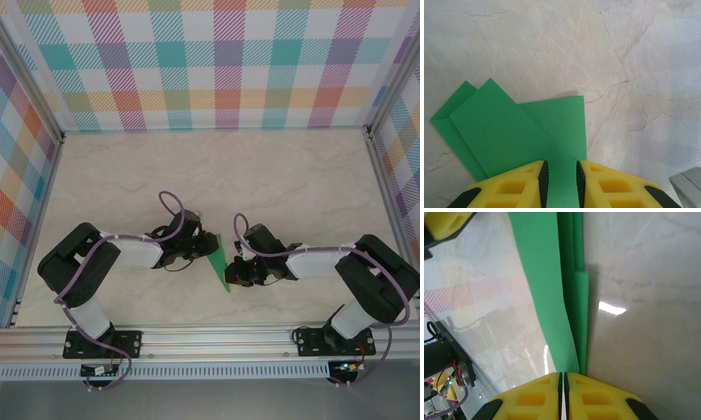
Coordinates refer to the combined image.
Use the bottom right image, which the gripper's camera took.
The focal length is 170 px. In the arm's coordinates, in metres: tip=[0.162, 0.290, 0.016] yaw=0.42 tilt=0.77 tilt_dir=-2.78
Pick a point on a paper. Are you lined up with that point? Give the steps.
Paper: at (545, 277)
Going straight down, the gripper lands at: (573, 372)
Error right in the picture: about -0.013 m
Error up in the picture: about 0.054 m
Picture right, in the arm's axes = (cos(yaw), sin(yaw)) = (cos(0.42), sin(0.42)) = (0.913, 0.408)
Picture up, in the arm's axes = (-sin(yaw), cos(yaw)) = (-0.408, 0.913)
Move = error right * picture right + error up * picture up = -0.013 * (0.913, 0.408) + 0.054 * (-0.408, 0.913) = (-0.034, 0.044) m
Target = tip + move = (0.162, 0.290) + (-0.034, 0.044) = (0.128, 0.334) m
Length of the move = sqrt((-0.034)^2 + 0.044^2) = 0.056 m
Lined up (within 0.02 m)? 0.056 >= 0.02, so no
